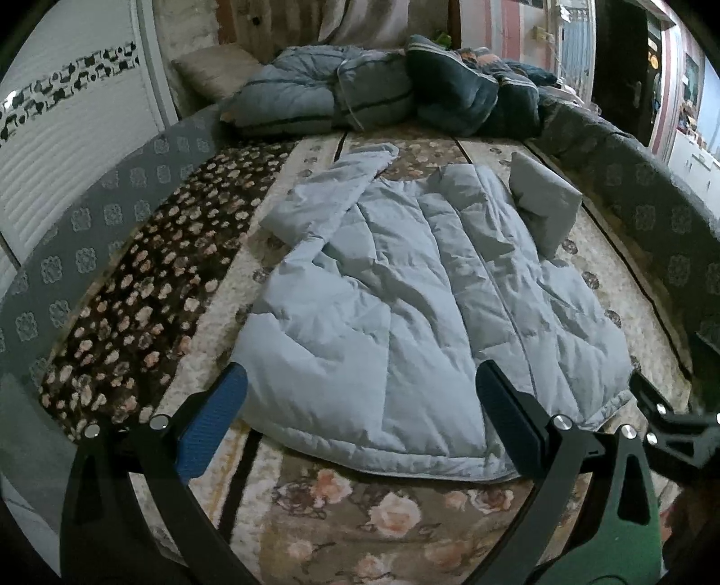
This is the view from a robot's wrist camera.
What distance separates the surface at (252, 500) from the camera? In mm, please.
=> 182 mm.
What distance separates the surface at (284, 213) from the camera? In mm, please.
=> 524 mm.
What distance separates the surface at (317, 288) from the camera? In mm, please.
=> 346 mm.
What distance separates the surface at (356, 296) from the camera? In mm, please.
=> 368 mm.
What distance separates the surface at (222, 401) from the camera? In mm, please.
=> 92 mm.
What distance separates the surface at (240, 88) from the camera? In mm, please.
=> 943 mm.
